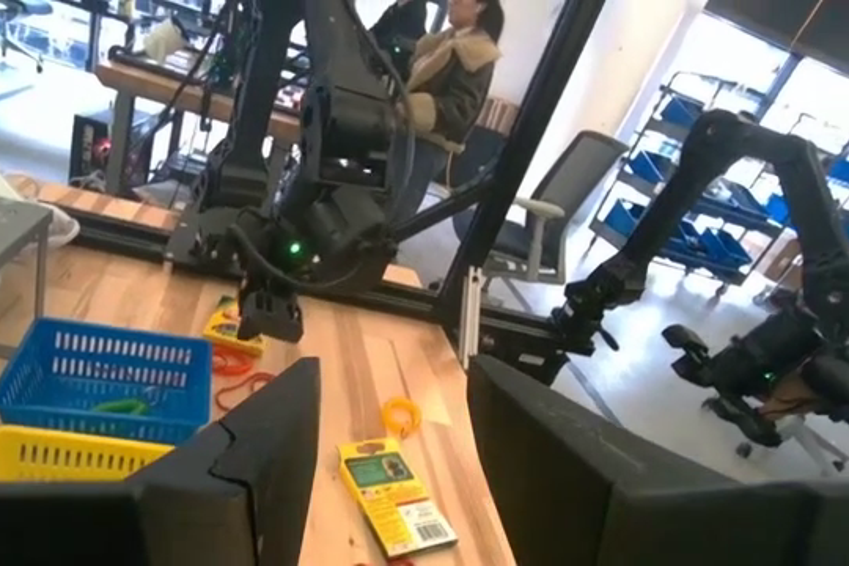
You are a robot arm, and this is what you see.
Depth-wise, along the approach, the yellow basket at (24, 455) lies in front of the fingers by 0.187m.
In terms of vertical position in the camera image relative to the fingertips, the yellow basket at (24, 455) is further down.
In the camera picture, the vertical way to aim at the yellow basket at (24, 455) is down.
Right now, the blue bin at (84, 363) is 0.437m from the gripper tips.
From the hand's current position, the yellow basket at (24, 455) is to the left.
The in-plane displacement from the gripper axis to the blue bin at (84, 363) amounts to 0.257m left and 0.167m down.
